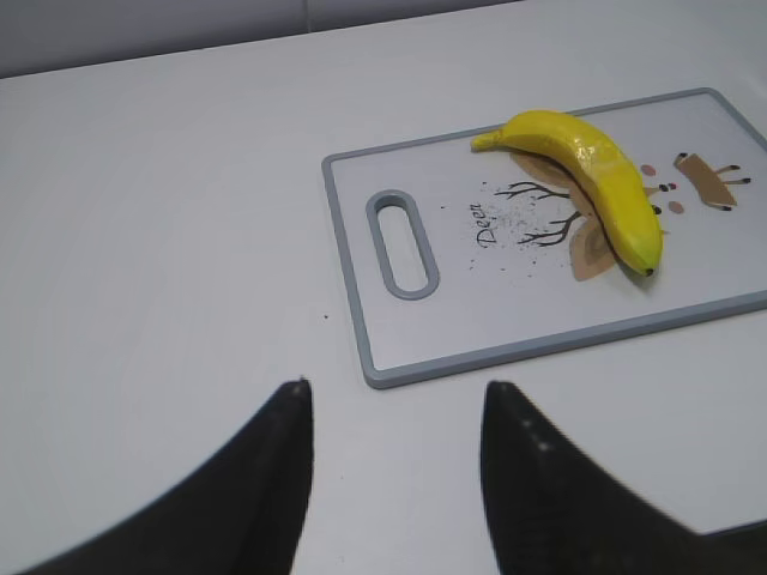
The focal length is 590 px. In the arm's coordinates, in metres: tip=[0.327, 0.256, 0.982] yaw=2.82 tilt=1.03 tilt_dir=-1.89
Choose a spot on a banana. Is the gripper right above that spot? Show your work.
Banana: at (560, 137)
Spot straight below the gripper: below the image
Error right in the image ~ 0.130 m
Error up in the image ~ 0.324 m
Image right, in the arm's axes = (cos(yaw), sin(yaw)) = (cos(2.82), sin(2.82)) = (-0.949, 0.316)
Image up, in the arm's axes = (-sin(yaw), cos(yaw)) = (-0.316, -0.949)
Move = error right * image right + error up * image up = 0.130 * (-0.949, 0.316) + 0.324 * (-0.316, -0.949) = (-0.226, -0.266) m
New position = tip + move = (0.327, 0.256) + (-0.226, -0.266) = (0.101, -0.010) m
Length of the move = sqrt((-0.226)**2 + (-0.266)**2) = 0.349 m
Lined up (within 0.02 m)? 0.349 >= 0.02, so no
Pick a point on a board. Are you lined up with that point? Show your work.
Board: at (525, 282)
Spot straight below the gripper: below the image
Error right in the image ~ 0.092 m
Error up in the image ~ 0.202 m
Image right, in the arm's axes = (cos(yaw), sin(yaw)) = (cos(2.82), sin(2.82)) = (-0.949, 0.316)
Image up, in the arm's axes = (-sin(yaw), cos(yaw)) = (-0.316, -0.949)
Move = error right * image right + error up * image up = 0.092 * (-0.949, 0.316) + 0.202 * (-0.316, -0.949) = (-0.151, -0.163) m
New position = tip + move = (0.327, 0.256) + (-0.151, -0.163) = (0.176, 0.093) m
Length of the move = sqrt((-0.151)**2 + (-0.163)**2) = 0.222 m
Lined up (within 0.02 m)? 0.222 >= 0.02, so no
